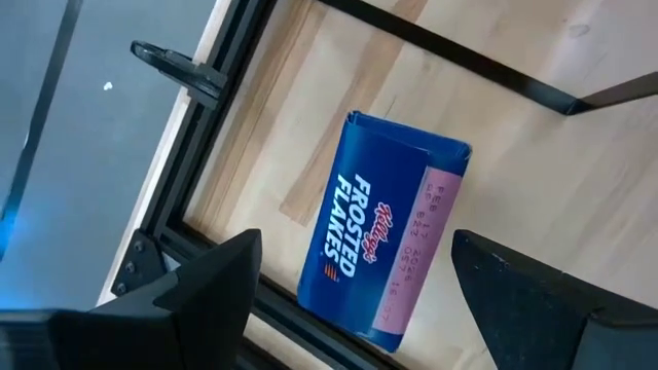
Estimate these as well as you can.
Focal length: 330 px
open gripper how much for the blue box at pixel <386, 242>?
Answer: around 1.5 inches
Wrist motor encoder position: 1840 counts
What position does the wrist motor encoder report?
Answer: 1840 counts
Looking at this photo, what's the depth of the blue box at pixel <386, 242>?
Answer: around 3.9 inches
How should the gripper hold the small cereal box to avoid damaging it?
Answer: Gently, by its sides, without crushing it
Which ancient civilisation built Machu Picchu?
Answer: The Inca civilisation
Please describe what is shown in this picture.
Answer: A small blue box of Kellogg's Frosted Flakes lies on a light wooden surface between two black gripper fingers, with black framing nearby.
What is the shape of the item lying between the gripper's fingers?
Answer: A rectangular box
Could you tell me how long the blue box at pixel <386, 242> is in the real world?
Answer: around 2.6 inches
